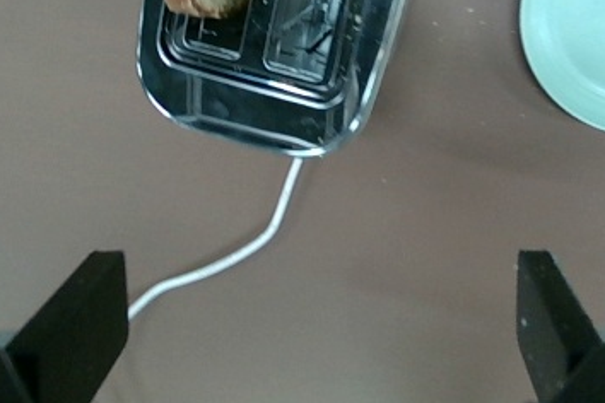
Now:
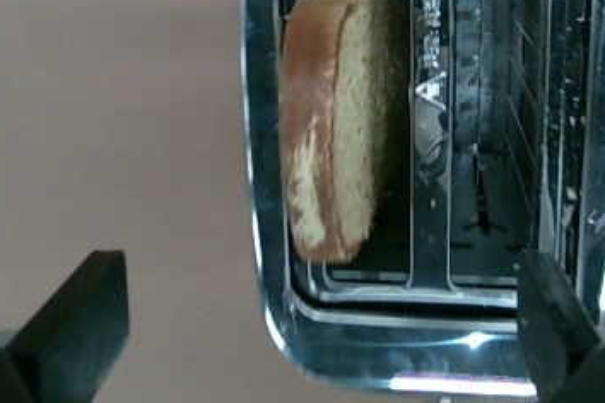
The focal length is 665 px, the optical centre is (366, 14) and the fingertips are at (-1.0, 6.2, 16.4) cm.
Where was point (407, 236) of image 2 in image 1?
[244, 23]
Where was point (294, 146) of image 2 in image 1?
out of view
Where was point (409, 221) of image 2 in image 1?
[247, 12]
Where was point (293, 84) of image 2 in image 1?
out of view
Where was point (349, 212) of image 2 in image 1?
out of view
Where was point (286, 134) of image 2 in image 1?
out of view
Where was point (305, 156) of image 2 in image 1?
out of view
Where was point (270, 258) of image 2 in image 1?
[150, 17]
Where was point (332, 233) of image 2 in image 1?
out of view
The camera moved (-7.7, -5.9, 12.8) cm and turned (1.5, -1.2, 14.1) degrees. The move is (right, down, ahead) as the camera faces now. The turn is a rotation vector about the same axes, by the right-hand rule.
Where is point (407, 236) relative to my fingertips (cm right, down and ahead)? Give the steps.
Match in image 1: (244, 23)
Lens distortion: small
Corrected for the turn = (244, 23) rotated by (-1.5, 1.2, -14.1) degrees = (266, 68)
Shift in y = 68 - 236 = -168 px
Pixels from centre = 68 - 14 = 54 px
Depth = (focal length * move down - pixels from centre * move ahead) / shift = (665 * (-5.9) - 54 * 12.8) / (-168) = (-3923.5 - 691.2) / (-168) = -4614.7 / (-168) = 27.5 cm
Right of the camera = (x - centre x) * depth / focal length = (407 - 366) * 27.5 / 665 = 1.7 cm
Down from the camera = (y - centre y) * depth / focal length = (236 - 14) * 27.5 / 665 = 9.2 cm
Offset = (right, down, depth) - fingertips = (1.7, 9.2, 27.5) - (-1.0, 6.2, 16.4) = (2.7, 3.0, 11.1) cm
Between the fingers? no
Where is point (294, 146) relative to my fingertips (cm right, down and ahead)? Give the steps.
Match in image 1: out of view, so can't triangulate
Depth ~ 21.5 cm
Right of the camera = (x - centre x) * depth / focal length = (294 - 366) * 21.5 / 665 = -2.3 cm
Down from the camera = (y - centre y) * depth / focal length = (146 - 14) * 21.5 / 665 = 4.3 cm
Offset = (right, down, depth) - fingertips = (-2.3, 4.3, 21.5) - (-1.0, 6.2, 16.4) = (-1.3, -1.9, 5.1) cm
Between the fingers? no
